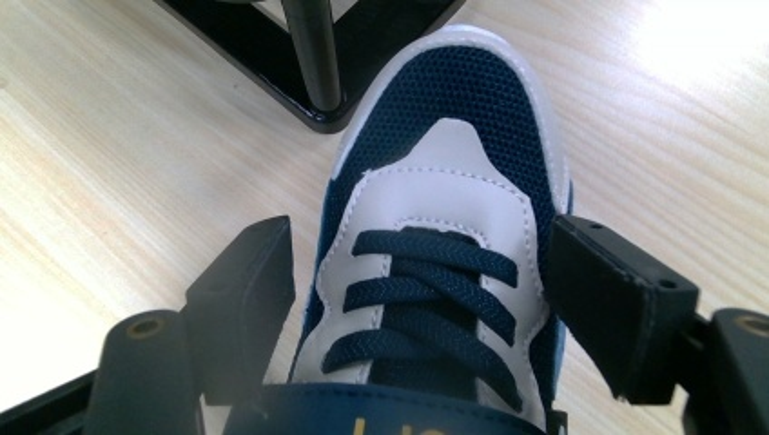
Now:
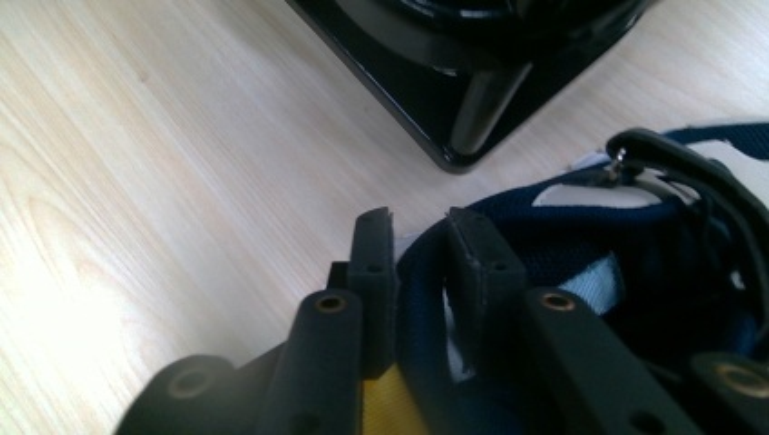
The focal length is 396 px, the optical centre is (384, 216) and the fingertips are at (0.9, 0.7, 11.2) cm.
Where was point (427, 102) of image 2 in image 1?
[289, 68]
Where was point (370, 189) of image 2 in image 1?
[247, 159]
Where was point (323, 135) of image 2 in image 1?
[196, 115]
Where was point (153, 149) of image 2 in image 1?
[19, 152]
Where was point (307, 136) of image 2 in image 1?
[180, 119]
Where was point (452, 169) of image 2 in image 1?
[323, 128]
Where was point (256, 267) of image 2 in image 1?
[139, 252]
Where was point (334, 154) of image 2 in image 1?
[208, 132]
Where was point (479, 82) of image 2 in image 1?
[290, 18]
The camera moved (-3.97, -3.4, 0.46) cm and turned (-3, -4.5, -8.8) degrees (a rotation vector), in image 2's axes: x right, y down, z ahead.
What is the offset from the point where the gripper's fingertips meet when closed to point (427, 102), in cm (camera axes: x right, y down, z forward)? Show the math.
Match in image 1: (289, 68)
Lens distortion: small
Corrected for the turn = (289, 68) rotated by (3, 4.5, 8.8) degrees = (345, 35)
Parallax in x = 345 - 427 = -82 px
Pixels from centre = 345 - 384 = -39 px
Depth = (focal length * move right - pixels from centre * move ahead) / parallax = (396 * (-3.97) - (-39) * 0.46) / (-82) = (-1572.12 - (-17.94)) / (-82) = -1554.18 / (-82) = 19.0 cm
Right of the camera = (x - centre x) * depth / focal length = (427 - 384) * 19.0 / 396 = 2.1 cm
Down from the camera = (y - centre y) * depth / focal length = (102 - 216) * 19.0 / 396 = -5.5 cm
From the fingertips = (right, down, depth) - fingertips = (2.1, -5.5, 19.0) - (0.9, 0.7, 11.2) = (1.2, -6.2, 7.8) cm
Between the fingers? no
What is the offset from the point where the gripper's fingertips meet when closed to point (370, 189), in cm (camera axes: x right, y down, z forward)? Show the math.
Match in image 1: (247, 159)
Lens distortion: small
Corrected for the turn = (247, 159) rotated by (3, 4.5, 8.8) degrees = (291, 122)
Parallax in x = 291 - 370 = -79 px
Pixels from centre = 291 - 384 = -93 px
Depth = (focal length * move right - pixels from centre * move ahead) / parallax = (396 * (-3.97) - (-93) * 0.46) / (-79) = (-1572.12 - (-42.78)) / (-79) = -1529.34 / (-79) = 19.4 cm
Right of the camera = (x - centre x) * depth / focal length = (370 - 384) * 19.4 / 396 = -0.7 cm
Down from the camera = (y - centre y) * depth / focal length = (189 - 216) * 19.4 / 396 = -1.3 cm
From the fingertips = (right, down, depth) - fingertips = (-0.7, -1.3, 19.4) - (0.9, 0.7, 11.2) = (-1.6, -2.0, 8.2) cm
Between the fingers? no
